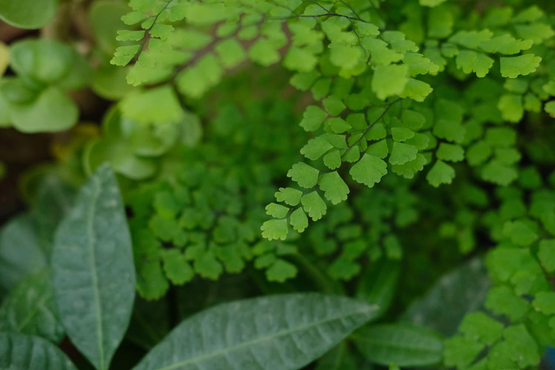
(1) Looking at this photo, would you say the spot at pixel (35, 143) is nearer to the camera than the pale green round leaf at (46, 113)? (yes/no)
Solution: No
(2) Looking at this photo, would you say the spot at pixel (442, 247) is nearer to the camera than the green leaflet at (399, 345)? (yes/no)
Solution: No
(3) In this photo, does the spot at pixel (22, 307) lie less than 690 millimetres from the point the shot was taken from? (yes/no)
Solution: Yes
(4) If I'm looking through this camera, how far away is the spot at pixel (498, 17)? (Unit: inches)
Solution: 14.0 inches
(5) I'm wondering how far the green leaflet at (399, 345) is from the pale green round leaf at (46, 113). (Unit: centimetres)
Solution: 26.9 centimetres
